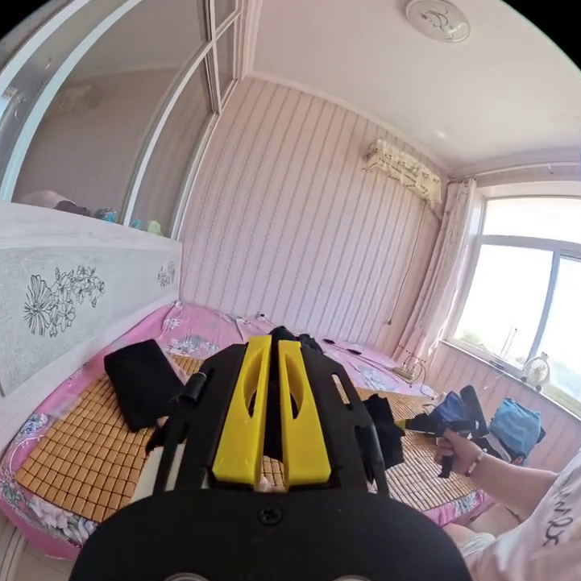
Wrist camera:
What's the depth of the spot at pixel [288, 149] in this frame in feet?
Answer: 6ft
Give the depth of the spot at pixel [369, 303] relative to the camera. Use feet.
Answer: 8ft
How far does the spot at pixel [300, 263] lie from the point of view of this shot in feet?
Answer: 7ft
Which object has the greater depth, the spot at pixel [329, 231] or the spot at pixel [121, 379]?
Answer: the spot at pixel [329, 231]
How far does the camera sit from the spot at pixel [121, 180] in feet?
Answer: 3ft
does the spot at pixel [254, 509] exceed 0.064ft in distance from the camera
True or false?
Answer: true
